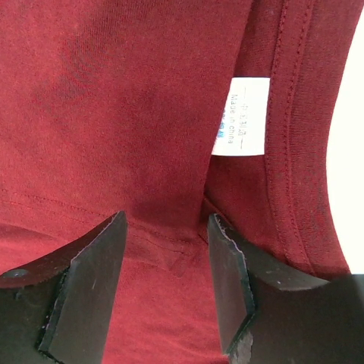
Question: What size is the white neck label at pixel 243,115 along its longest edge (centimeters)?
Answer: 3.2cm

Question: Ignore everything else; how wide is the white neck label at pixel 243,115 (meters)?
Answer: 0.017m

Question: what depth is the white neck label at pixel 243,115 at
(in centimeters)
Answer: 11.8cm

